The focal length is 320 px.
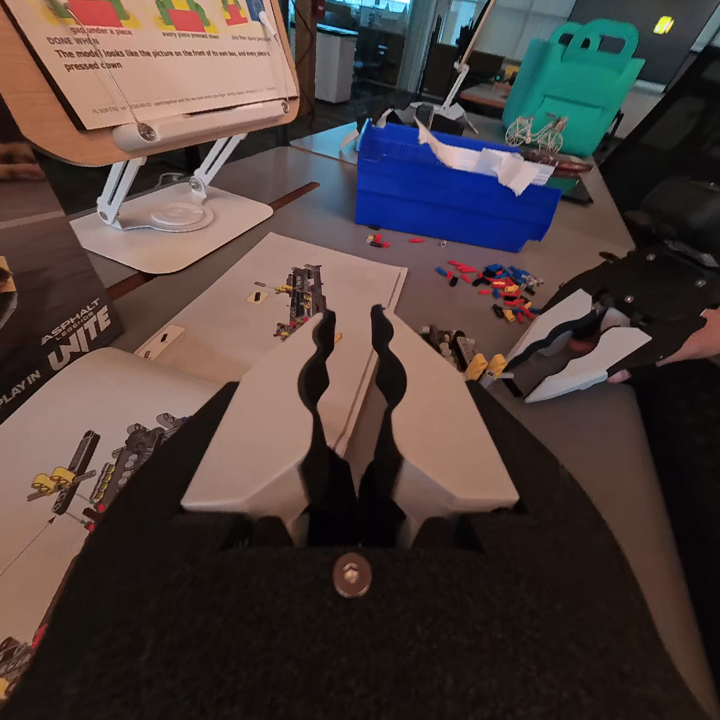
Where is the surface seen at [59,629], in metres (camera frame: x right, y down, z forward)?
(-0.044, 0.039, 0.048)

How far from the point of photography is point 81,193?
175.5cm

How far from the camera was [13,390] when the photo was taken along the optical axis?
0.671 feet

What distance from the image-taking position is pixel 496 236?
0.487 metres

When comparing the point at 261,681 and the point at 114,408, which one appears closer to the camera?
the point at 261,681

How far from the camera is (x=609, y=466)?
26.3 centimetres

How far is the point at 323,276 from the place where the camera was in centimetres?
37.9

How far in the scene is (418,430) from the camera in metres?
0.081

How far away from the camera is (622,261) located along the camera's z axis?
28.0 centimetres

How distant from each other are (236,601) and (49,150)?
1.017ft

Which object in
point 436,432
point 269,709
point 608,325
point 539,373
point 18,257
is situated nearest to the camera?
point 269,709

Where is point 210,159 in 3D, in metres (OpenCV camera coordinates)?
(-0.201, -0.271, 0.424)

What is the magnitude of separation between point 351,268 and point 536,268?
0.289m

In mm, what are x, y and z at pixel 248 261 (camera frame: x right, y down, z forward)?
(-133, -118, 378)

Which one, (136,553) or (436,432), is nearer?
(136,553)

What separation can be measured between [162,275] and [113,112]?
0.474 ft

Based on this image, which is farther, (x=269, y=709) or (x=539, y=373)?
(x=539, y=373)

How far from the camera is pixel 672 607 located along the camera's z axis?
20.1 cm

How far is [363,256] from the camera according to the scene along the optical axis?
0.429 meters

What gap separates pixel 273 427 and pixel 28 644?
182mm

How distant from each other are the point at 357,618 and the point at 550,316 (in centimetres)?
31.7

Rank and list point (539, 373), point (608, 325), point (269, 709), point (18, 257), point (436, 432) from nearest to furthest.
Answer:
1. point (269, 709)
2. point (436, 432)
3. point (18, 257)
4. point (608, 325)
5. point (539, 373)

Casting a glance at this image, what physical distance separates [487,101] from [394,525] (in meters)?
2.904
